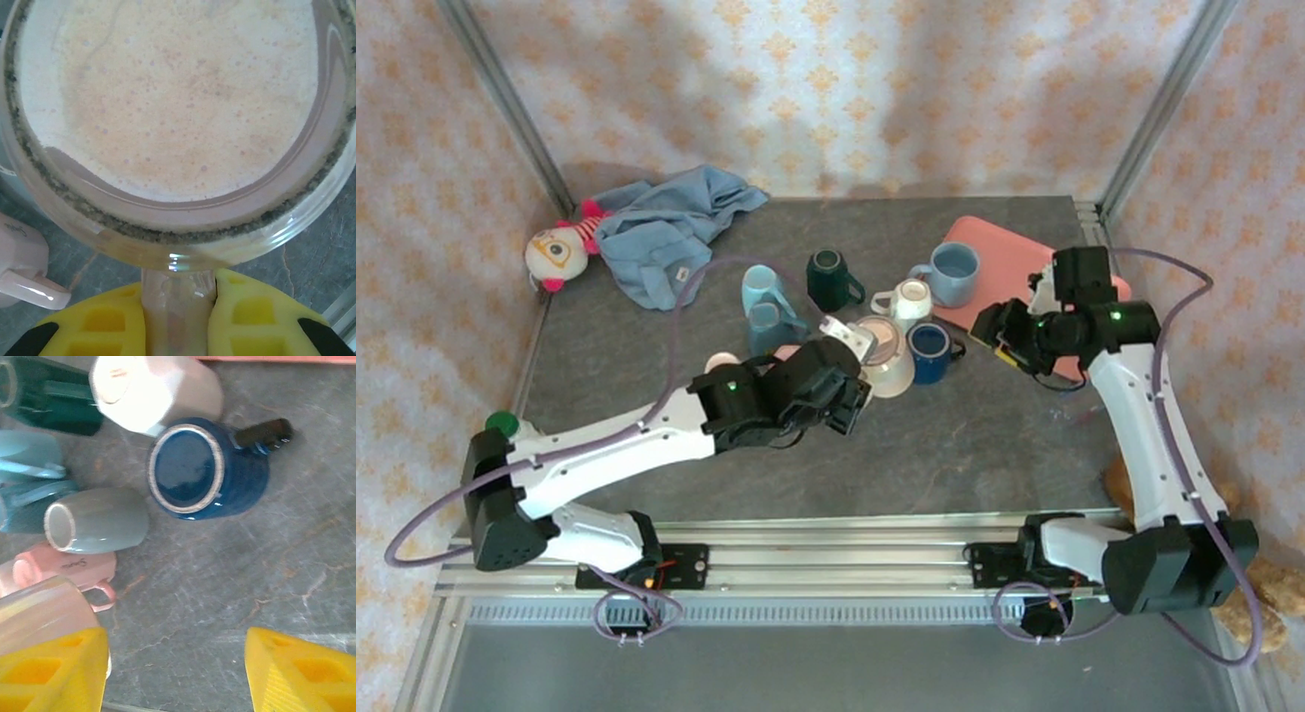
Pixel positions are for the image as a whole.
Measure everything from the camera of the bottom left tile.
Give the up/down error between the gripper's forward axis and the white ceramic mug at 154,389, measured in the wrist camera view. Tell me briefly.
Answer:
Roughly 74 mm up.
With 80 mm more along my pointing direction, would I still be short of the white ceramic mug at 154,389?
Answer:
Yes
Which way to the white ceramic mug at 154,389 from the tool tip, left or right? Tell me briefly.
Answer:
Confirmed: left.
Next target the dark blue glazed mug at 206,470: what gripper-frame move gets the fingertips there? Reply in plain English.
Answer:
23 mm to the right, 17 mm up and 153 mm forward in the hand's frame.
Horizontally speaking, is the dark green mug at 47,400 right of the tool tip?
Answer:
No
